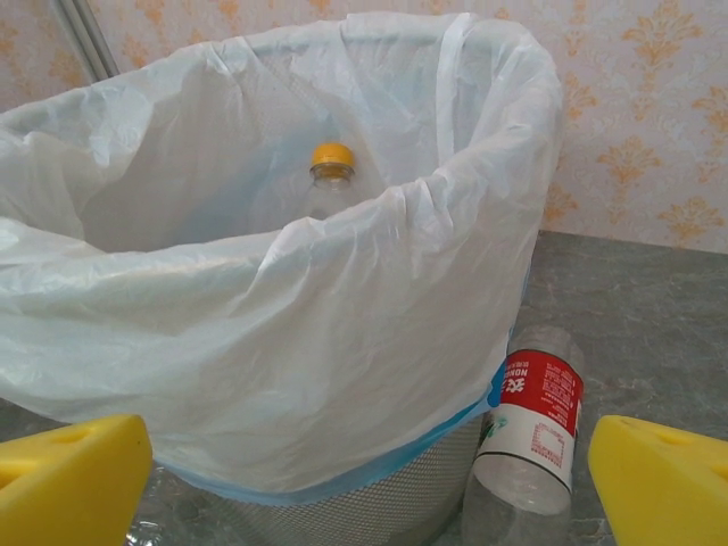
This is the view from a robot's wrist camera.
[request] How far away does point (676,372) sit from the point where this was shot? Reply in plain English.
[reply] Roughly 14.9 inches.
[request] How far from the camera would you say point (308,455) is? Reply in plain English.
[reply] I'd say 6.0 inches.
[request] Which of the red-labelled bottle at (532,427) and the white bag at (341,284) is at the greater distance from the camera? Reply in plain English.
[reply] It's the red-labelled bottle.
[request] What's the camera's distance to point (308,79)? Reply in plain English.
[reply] It's roughly 12.0 inches from the lens.
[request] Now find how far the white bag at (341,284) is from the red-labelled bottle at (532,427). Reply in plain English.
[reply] It comes to 9.4 inches.
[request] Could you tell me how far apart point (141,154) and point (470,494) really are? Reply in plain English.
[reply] Straight line: 11.5 inches.
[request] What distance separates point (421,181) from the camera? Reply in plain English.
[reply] Looks like 4.5 inches.
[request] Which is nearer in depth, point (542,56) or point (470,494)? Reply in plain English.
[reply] Point (542,56) is nearer the lens.
